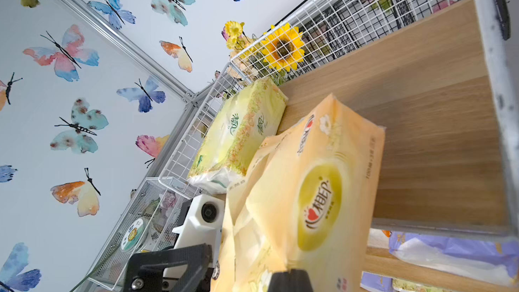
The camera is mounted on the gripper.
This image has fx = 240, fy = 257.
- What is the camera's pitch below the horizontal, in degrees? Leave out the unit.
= 28
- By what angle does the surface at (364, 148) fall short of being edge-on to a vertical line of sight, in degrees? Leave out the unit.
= 16
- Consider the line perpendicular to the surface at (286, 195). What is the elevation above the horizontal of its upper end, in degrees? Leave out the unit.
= 84
